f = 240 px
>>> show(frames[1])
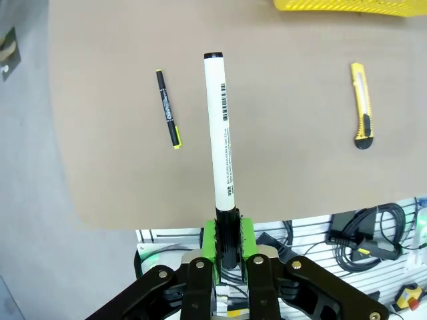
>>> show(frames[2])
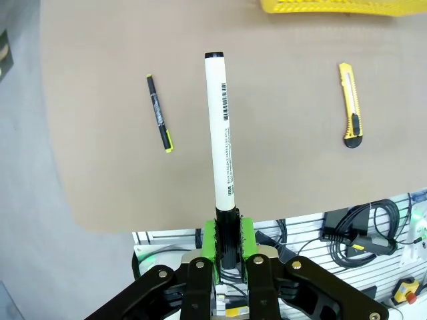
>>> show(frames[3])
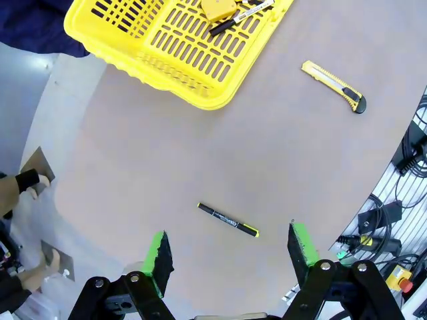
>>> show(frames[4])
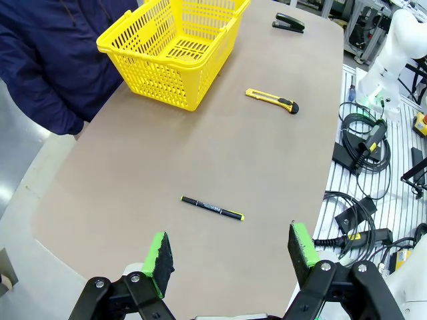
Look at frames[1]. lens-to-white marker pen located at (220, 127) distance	118 mm.
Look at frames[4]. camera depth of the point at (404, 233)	597 mm.
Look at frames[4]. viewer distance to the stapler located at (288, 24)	762 mm.
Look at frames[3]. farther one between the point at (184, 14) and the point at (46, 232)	The point at (46, 232).
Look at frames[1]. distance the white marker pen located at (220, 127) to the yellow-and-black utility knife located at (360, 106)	338 mm.
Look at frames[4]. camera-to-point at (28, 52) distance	420 mm.
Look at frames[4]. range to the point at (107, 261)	431 mm.
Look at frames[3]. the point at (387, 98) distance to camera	380 mm.
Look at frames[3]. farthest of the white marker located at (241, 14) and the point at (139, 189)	The point at (139, 189).
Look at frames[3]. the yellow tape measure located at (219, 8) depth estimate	369 mm.
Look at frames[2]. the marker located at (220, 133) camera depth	119 mm.
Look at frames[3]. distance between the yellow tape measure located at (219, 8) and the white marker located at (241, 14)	41 mm.
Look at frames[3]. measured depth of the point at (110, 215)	502 mm.
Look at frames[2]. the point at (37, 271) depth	1759 mm.
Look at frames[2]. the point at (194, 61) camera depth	370 mm.
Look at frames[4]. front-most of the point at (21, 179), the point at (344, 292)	The point at (344, 292).
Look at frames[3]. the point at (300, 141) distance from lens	421 mm.
